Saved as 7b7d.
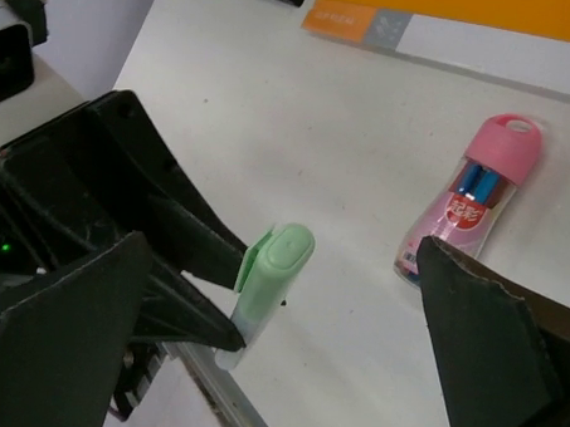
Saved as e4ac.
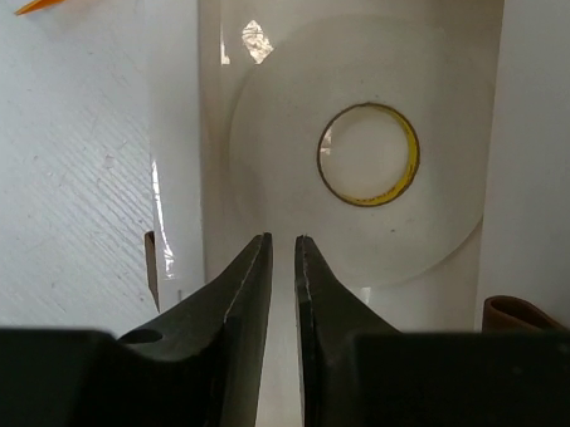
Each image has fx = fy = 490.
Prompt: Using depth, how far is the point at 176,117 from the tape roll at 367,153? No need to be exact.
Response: roughly 10 centimeters

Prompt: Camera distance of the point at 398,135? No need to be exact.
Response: Around 21 centimeters.

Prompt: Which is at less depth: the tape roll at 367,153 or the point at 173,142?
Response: I'd say the point at 173,142.

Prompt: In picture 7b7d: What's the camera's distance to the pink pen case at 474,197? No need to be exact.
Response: Close to 32 centimeters.

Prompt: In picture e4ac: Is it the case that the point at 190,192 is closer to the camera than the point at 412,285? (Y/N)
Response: Y

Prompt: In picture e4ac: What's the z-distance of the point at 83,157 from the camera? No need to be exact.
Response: Close to 21 centimeters.

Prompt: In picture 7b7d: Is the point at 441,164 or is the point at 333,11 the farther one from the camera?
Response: The point at 333,11 is further.

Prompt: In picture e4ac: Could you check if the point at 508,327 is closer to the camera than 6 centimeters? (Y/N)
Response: N

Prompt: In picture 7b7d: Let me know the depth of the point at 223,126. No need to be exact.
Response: Roughly 58 centimeters from the viewpoint.

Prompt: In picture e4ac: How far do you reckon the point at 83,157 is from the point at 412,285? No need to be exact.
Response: The distance is about 16 centimeters.

